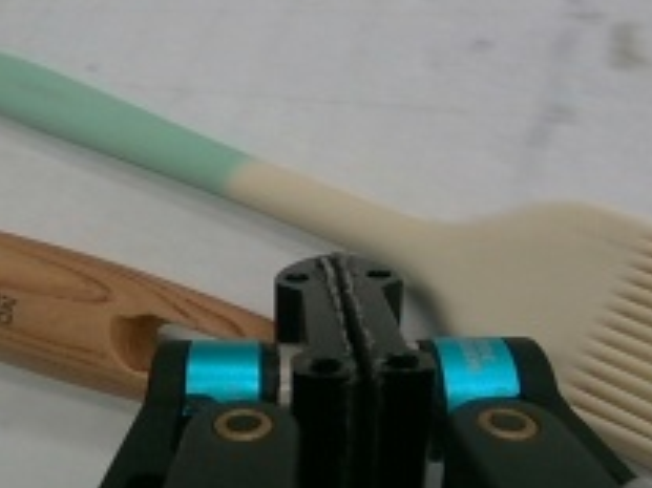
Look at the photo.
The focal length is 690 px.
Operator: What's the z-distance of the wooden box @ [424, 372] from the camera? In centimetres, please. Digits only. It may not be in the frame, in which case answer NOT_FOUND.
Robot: NOT_FOUND
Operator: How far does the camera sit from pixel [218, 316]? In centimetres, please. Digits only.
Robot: 10.3
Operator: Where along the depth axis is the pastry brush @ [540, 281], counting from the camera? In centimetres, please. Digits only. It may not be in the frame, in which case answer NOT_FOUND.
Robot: 10.3
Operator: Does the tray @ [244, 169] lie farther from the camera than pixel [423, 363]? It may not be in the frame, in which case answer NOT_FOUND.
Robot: NOT_FOUND
